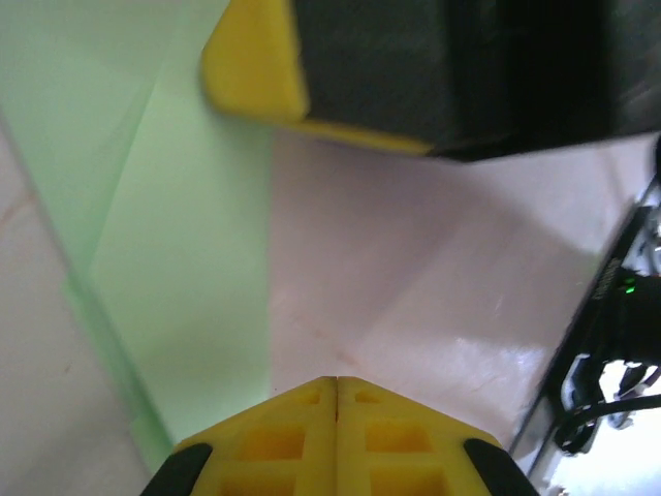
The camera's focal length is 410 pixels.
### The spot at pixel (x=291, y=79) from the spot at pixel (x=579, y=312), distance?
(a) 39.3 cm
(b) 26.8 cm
(b) 26.8 cm

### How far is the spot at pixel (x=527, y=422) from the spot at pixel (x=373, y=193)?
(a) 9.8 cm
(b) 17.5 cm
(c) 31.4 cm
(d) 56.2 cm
(b) 17.5 cm

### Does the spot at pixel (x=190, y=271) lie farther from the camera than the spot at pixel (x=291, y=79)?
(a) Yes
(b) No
(a) Yes

